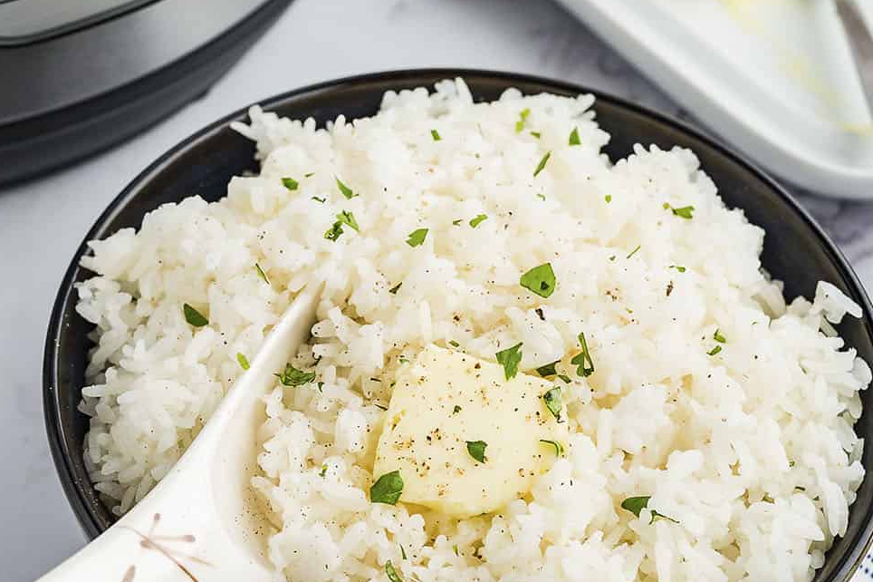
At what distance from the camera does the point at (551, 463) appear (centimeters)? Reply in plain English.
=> Estimated at 61.7 centimeters.
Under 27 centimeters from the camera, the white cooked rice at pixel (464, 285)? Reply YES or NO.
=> NO.
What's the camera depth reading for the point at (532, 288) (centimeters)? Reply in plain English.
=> Depth: 64.3 centimeters.
